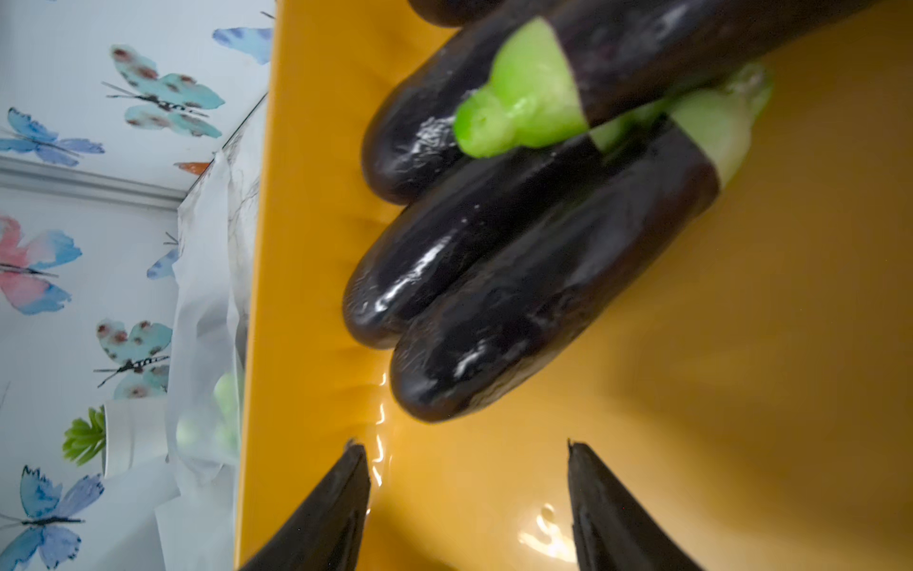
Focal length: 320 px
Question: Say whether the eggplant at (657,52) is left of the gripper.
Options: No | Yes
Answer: No

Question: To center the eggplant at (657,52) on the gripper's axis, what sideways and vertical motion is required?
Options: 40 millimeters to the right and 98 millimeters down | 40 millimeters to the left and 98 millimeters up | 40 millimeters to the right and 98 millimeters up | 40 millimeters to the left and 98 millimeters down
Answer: 40 millimeters to the right and 98 millimeters up

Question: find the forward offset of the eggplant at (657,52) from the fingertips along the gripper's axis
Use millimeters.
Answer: 16 millimeters

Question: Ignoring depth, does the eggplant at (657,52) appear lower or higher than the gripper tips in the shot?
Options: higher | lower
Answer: higher

